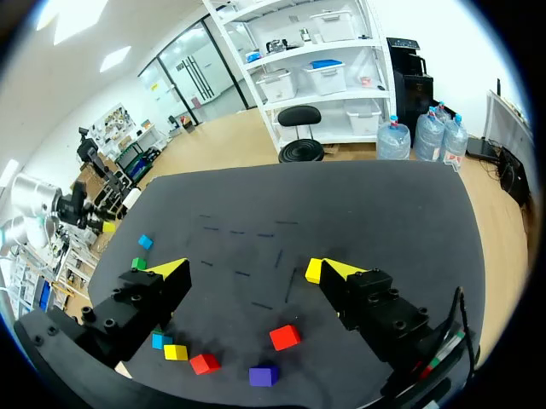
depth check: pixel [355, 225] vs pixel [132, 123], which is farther pixel [132, 123]
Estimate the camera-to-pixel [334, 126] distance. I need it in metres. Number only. 1.51
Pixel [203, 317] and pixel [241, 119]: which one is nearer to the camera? pixel [203, 317]
